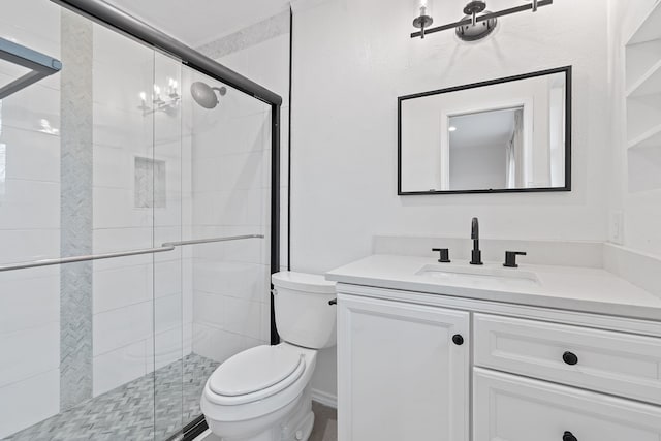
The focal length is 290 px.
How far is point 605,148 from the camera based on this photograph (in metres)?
1.17

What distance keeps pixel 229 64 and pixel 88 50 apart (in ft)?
2.86

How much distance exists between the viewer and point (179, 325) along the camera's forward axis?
74.2 inches

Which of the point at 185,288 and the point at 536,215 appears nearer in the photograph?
the point at 536,215

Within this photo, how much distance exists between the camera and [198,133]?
1915 millimetres

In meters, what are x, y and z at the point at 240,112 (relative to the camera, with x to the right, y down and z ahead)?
(-0.58, -0.70, 1.88)

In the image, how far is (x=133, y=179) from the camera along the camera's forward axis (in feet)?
5.46

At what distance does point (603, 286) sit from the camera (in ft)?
2.93

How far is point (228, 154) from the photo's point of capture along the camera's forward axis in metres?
1.96

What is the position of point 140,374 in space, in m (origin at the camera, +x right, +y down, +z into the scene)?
(-1.09, 0.89, 1.68)

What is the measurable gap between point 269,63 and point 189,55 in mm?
716

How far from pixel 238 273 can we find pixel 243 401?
3.16 ft

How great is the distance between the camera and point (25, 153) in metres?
1.30

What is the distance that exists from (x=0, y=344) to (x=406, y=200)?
1959 millimetres

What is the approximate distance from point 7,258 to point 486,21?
7.78 feet

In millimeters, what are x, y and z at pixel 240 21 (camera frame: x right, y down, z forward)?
(-628, -1385, 2023)

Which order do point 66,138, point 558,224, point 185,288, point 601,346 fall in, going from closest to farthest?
1. point 601,346
2. point 558,224
3. point 66,138
4. point 185,288

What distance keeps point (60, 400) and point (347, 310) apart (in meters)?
1.51

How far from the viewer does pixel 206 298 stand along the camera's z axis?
2006 mm

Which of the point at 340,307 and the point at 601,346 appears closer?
the point at 601,346

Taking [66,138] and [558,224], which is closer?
[558,224]

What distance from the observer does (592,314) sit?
0.76m

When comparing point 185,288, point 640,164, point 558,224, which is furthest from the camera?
point 185,288
